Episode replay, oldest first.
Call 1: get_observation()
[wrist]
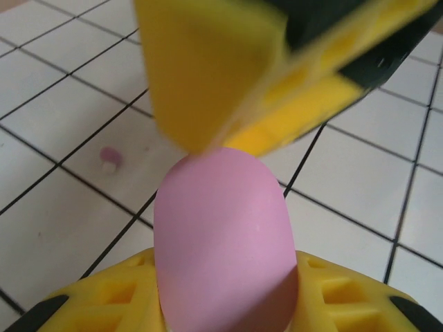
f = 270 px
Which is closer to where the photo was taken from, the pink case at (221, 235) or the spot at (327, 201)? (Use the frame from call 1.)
The pink case at (221, 235).
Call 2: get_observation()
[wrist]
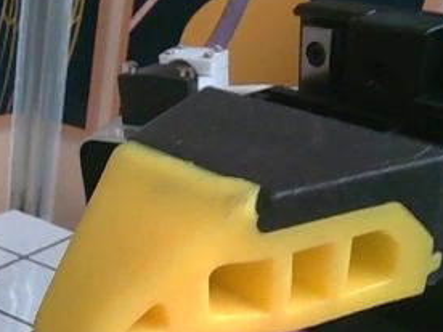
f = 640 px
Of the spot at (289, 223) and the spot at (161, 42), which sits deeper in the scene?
The spot at (161, 42).
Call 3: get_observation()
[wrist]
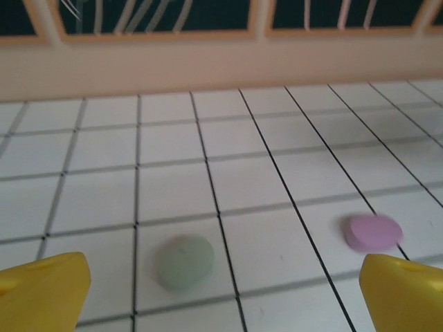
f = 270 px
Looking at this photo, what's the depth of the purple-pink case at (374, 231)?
308 millimeters.
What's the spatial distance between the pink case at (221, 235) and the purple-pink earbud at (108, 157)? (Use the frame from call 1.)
212 millimeters.
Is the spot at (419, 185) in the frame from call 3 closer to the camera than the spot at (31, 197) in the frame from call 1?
Nope.
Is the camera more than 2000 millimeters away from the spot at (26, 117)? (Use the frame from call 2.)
Nope.
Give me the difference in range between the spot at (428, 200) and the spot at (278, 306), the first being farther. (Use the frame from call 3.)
105 millimeters.
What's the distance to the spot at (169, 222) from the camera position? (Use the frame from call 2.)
95 millimeters.
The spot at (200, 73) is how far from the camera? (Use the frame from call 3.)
531 millimeters.
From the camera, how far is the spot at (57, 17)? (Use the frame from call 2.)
755 millimeters.
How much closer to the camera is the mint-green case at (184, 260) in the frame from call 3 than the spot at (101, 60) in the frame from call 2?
492 millimeters.
